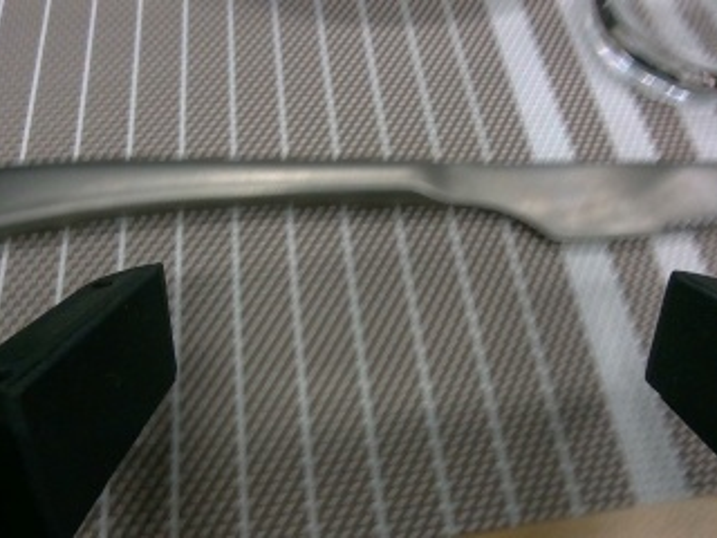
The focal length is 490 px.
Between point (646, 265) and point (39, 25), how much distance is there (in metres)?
0.17

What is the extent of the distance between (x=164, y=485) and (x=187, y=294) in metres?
0.04

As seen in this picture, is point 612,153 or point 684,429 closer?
point 684,429

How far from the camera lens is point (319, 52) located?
13.6 centimetres

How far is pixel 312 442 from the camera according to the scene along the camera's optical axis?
9.7 cm

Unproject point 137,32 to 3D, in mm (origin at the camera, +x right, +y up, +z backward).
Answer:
(-62, 66, -136)

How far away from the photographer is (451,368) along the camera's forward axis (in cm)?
10.3

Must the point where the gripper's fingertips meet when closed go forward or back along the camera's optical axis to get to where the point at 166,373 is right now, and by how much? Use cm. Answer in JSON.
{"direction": "back", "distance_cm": 3.1}

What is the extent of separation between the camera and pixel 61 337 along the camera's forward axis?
0.06 meters

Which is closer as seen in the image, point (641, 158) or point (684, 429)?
point (684, 429)

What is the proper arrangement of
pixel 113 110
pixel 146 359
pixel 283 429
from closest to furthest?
pixel 146 359 < pixel 283 429 < pixel 113 110

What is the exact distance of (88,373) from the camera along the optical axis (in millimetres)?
64

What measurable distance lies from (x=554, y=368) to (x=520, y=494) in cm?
2.7

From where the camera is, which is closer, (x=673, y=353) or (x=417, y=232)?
(x=673, y=353)

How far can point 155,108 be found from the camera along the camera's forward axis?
0.13 m

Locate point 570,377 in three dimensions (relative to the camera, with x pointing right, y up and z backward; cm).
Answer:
(4.6, -2.3, -10.4)

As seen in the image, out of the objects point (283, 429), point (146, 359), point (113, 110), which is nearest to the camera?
point (146, 359)

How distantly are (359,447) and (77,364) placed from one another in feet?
0.18

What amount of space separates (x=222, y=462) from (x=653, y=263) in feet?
0.35

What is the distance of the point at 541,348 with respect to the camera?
106 mm

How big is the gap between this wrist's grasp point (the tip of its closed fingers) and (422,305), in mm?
6

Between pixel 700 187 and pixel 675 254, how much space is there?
0.73 inches

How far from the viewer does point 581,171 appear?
0.387 feet

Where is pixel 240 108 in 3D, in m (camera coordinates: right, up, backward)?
(-0.031, 0.042, -0.127)

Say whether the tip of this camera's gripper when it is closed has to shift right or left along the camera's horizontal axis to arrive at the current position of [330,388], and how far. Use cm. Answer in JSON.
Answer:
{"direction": "left", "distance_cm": 1.7}

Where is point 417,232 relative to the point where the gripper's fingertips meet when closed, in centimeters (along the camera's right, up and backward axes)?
(0.3, 1.6, -0.2)

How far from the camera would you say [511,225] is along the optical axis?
0.12 metres
